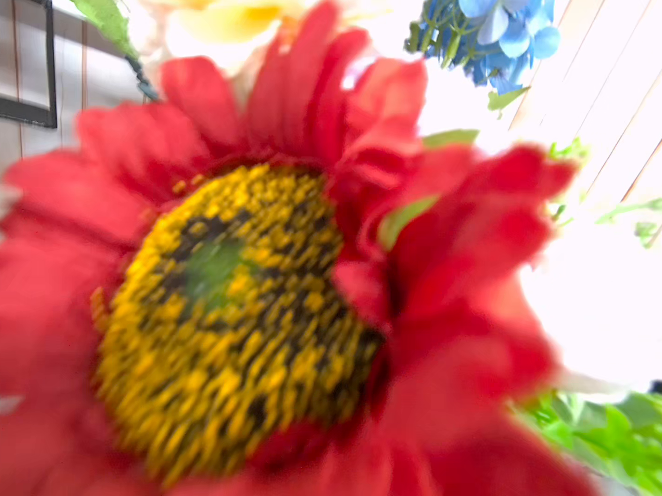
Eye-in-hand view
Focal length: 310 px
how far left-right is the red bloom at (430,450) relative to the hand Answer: Right 1.4 centimeters.
